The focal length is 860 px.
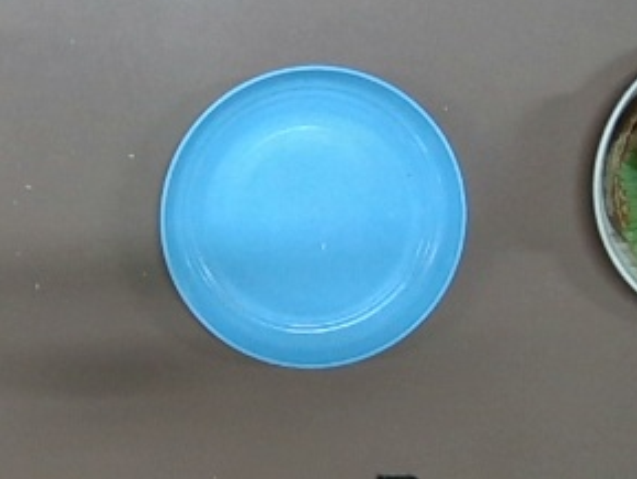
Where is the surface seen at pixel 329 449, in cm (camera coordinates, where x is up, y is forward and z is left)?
(-14.6, 62.0, -0.5)

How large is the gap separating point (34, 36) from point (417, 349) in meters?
0.338

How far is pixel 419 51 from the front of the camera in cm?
57.8

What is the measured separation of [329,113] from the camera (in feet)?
1.865

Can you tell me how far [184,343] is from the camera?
0.591m

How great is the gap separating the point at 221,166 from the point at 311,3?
123 millimetres

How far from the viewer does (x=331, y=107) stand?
1.861 ft

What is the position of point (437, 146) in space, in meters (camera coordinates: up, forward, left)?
(0.061, 0.573, -0.076)

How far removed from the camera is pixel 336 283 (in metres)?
0.592

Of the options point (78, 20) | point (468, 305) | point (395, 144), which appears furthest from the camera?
point (468, 305)

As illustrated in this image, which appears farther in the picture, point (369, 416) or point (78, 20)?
point (369, 416)

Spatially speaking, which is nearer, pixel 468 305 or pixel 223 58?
pixel 223 58

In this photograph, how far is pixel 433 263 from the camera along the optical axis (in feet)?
1.940

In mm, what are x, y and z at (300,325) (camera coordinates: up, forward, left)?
(-57, 592, 14)

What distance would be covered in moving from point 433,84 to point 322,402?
0.231 metres

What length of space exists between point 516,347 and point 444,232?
0.102m

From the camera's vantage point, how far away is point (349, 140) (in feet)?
1.887

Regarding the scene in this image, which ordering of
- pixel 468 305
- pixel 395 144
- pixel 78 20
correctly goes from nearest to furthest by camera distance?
pixel 78 20 < pixel 395 144 < pixel 468 305

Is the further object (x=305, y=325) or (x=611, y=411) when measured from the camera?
(x=611, y=411)

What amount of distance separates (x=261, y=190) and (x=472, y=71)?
162mm

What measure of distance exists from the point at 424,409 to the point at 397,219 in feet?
0.450

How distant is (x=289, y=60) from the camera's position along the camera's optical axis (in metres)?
0.566

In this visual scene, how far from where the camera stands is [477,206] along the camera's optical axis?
1.981 feet
